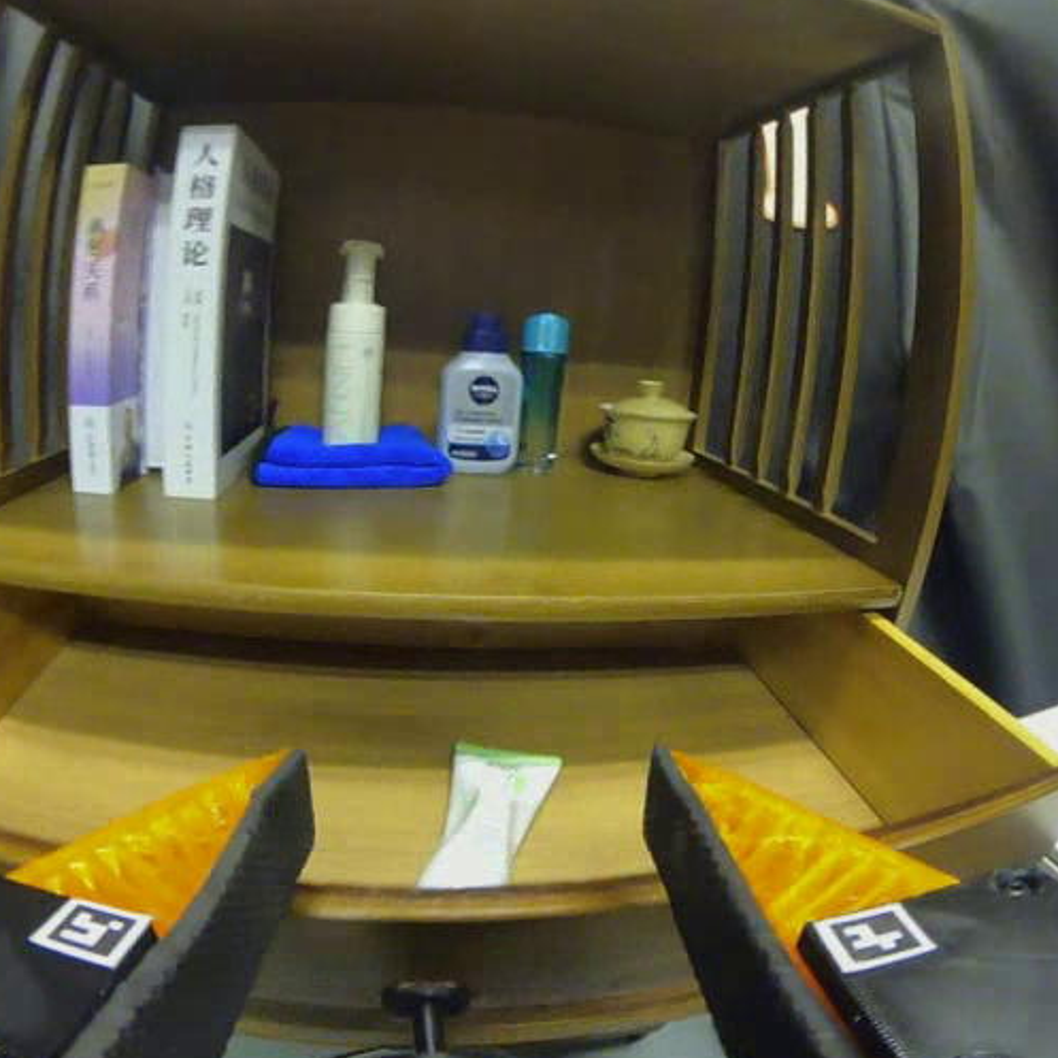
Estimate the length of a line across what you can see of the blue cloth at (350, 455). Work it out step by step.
Real span ≈ 12.8 cm
Endpoints: (262, 455), (443, 455)
Span in pixels = 443 - 262 = 181 px
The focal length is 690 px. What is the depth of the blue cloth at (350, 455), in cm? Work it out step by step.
Distance = focal length × real span / span in pixels = 690 × 12.8 / 181 = 48.8 cm
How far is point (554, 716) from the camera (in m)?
0.386
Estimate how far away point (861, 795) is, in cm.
29.6
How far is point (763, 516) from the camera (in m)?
0.474
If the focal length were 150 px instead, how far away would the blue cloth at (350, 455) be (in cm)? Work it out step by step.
Distance = focal length × real span / span in pixels = 150 × 12.8 / 181 = 10.6 cm
